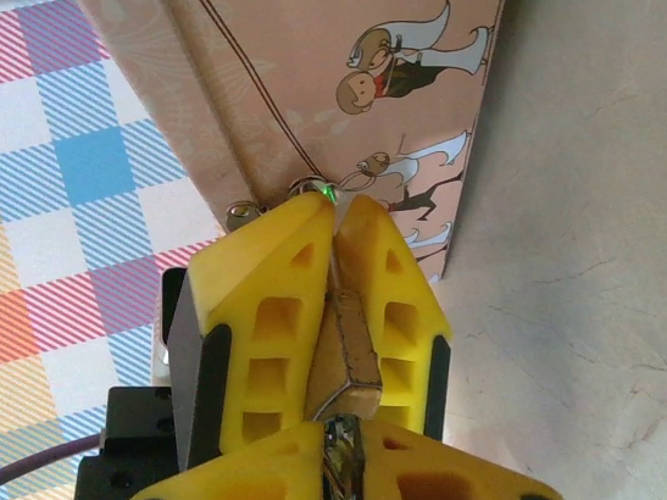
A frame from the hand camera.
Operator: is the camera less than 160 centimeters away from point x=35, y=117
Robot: Yes.
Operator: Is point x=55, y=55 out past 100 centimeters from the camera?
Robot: No.
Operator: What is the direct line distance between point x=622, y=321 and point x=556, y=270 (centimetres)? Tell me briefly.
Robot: Straight line: 2.7 centimeters.
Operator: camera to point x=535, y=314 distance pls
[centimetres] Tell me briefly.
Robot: Approximately 15.8 centimeters.
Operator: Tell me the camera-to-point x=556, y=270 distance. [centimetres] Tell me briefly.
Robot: Looks like 13.9 centimeters.
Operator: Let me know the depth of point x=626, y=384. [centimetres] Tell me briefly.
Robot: Close to 11.9 centimeters.
